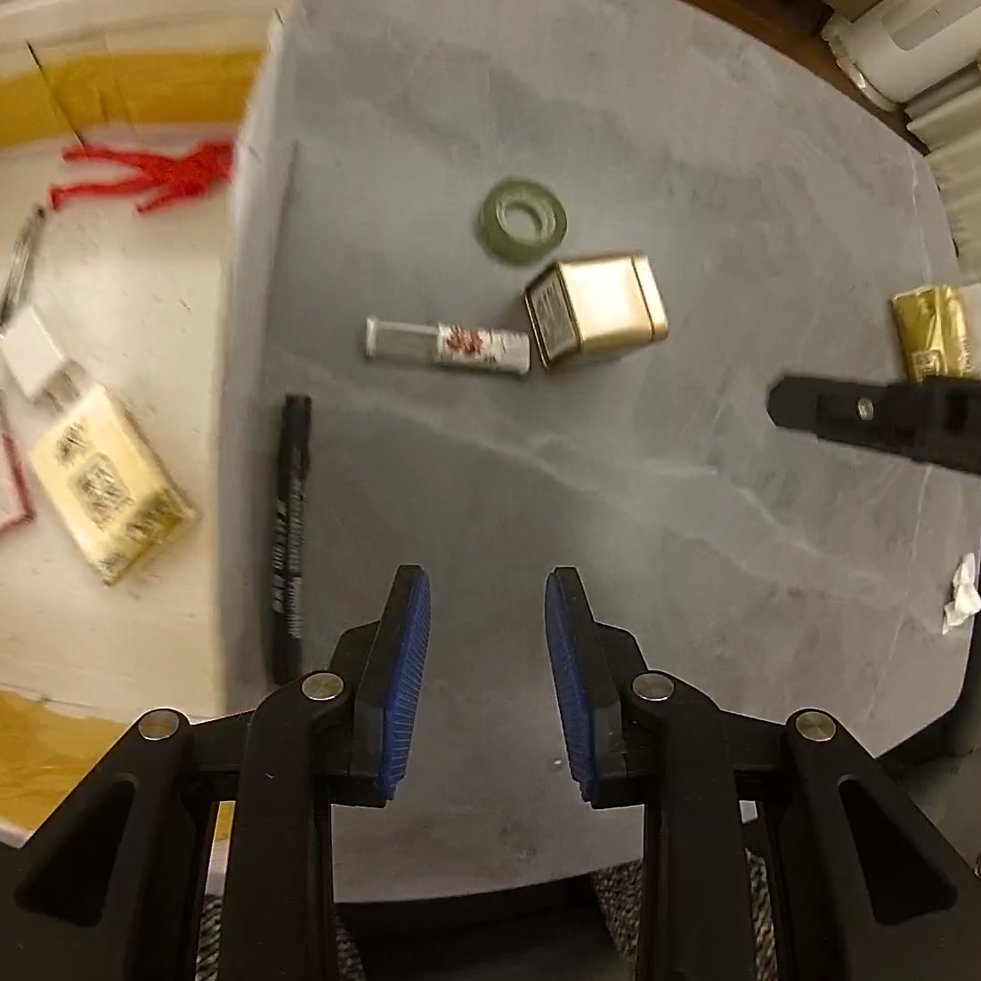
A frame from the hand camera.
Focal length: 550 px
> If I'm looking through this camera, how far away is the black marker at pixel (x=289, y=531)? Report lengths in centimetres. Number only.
23.3
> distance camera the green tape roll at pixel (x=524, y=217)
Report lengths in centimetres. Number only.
29.0
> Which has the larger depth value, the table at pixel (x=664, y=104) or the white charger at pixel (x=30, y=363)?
table
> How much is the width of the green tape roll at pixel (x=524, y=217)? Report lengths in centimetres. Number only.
5.0
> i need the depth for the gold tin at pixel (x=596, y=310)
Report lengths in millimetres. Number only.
236
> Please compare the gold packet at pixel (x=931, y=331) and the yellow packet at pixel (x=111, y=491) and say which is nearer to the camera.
yellow packet
